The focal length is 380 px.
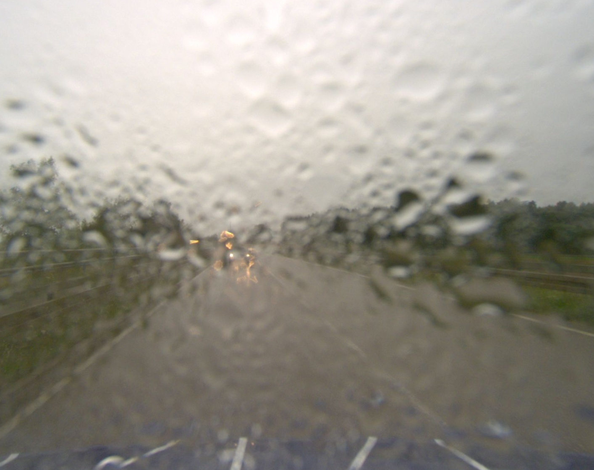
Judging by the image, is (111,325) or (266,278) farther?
(266,278)

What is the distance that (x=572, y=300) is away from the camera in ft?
28.0

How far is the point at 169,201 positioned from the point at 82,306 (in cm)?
4223

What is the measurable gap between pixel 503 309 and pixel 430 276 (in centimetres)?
324

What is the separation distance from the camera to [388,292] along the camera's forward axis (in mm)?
12346

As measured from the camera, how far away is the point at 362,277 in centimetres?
1711

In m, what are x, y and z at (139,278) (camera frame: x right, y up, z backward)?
(-5.29, -1.42, -11.99)

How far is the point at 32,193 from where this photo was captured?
1663cm

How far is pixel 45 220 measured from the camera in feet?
53.0

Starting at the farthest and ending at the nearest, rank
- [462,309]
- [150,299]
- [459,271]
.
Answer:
[459,271], [150,299], [462,309]

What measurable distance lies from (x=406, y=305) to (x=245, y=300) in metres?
4.22

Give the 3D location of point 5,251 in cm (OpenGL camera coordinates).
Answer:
(-1186, -64, -1391)

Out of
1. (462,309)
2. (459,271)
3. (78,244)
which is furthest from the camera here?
(78,244)

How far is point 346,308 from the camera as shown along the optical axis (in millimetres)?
9425

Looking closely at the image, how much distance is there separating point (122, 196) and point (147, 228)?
18.3 m

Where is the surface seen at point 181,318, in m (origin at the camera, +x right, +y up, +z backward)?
(-2.64, -1.88, -8.23)

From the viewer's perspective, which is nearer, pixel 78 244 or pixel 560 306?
pixel 560 306

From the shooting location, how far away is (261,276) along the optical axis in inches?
737

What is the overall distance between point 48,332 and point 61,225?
1466 cm

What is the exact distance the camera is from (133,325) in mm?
7630

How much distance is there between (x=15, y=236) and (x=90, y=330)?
50.6 feet

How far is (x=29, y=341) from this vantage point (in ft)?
16.4

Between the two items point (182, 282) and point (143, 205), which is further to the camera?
point (143, 205)
